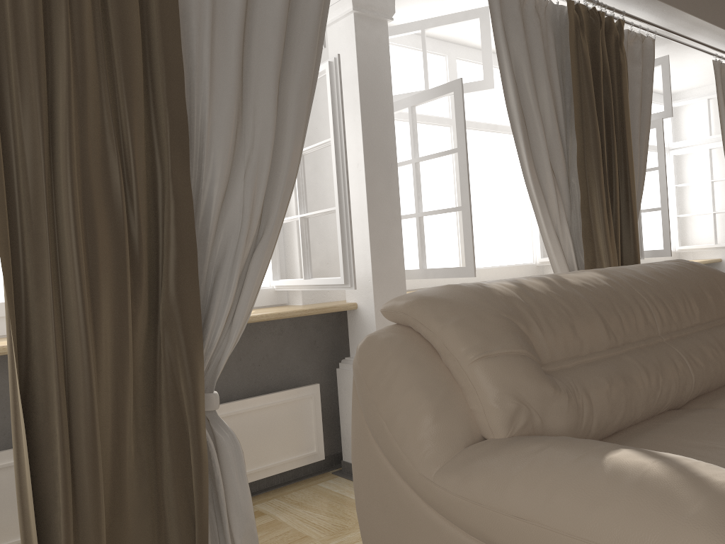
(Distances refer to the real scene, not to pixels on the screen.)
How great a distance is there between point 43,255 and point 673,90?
5522 millimetres

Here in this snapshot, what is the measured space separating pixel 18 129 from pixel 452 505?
136cm

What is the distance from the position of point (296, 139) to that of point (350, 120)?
2.53 ft

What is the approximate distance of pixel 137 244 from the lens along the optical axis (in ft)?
5.66

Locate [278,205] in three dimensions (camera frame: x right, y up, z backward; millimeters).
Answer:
(-275, 219, -2058)

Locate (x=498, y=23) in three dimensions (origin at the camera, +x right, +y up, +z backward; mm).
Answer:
(611, 1113, -2817)

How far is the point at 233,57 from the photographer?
1957 millimetres

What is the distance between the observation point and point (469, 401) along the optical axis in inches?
60.7

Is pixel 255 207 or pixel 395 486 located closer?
pixel 395 486

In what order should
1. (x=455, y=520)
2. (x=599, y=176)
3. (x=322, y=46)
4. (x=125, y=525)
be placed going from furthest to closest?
1. (x=599, y=176)
2. (x=322, y=46)
3. (x=125, y=525)
4. (x=455, y=520)

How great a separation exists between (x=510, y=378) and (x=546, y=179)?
5.72ft

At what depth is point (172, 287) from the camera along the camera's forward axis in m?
1.76

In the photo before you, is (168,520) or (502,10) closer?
(168,520)

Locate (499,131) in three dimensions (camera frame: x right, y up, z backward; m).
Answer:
(0.90, 0.92, -4.13)

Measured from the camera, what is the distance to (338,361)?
310cm

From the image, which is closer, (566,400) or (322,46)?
(566,400)

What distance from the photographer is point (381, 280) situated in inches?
111

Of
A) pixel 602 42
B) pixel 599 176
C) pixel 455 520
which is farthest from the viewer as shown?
pixel 602 42

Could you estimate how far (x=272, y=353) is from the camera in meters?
2.86

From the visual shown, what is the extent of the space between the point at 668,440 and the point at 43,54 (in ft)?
6.05

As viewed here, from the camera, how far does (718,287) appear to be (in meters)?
2.48

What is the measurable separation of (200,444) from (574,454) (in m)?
1.02

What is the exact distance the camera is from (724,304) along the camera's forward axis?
8.03 feet
